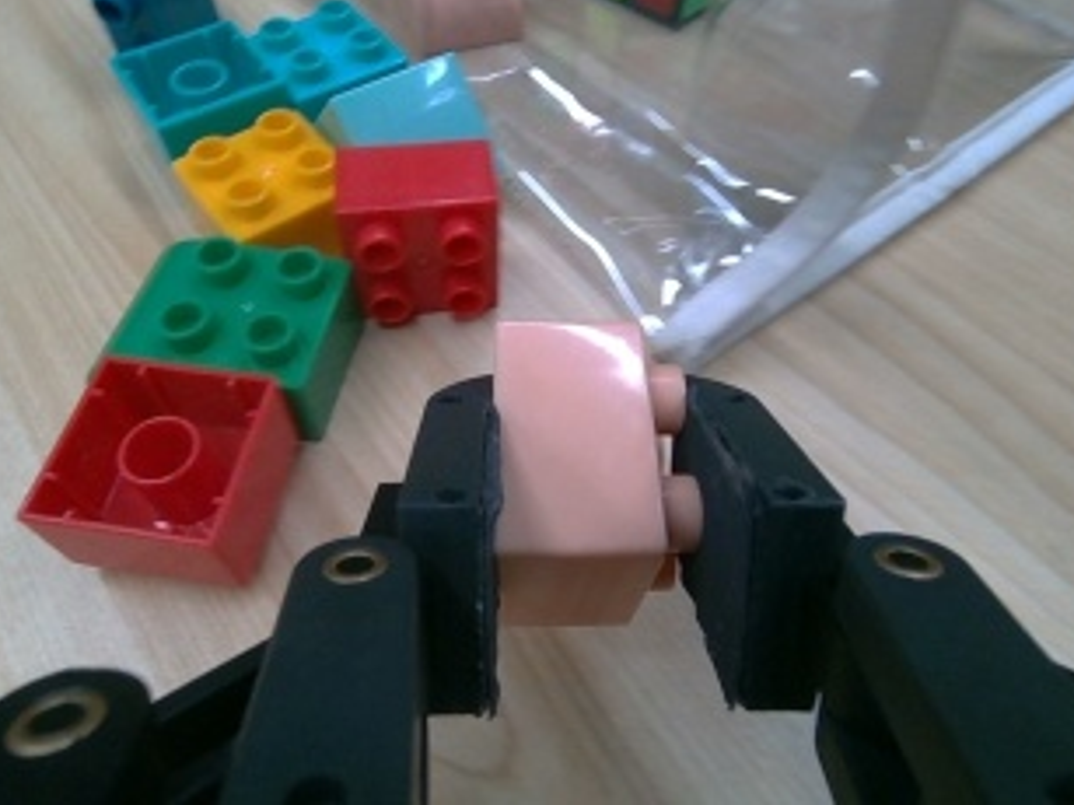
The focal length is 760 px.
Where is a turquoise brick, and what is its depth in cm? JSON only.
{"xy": [407, 110], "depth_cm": 16.7}
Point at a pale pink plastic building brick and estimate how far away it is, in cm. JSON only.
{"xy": [599, 516], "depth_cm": 8.7}
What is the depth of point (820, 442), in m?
0.155
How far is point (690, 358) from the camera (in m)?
0.158
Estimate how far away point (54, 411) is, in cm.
15.3
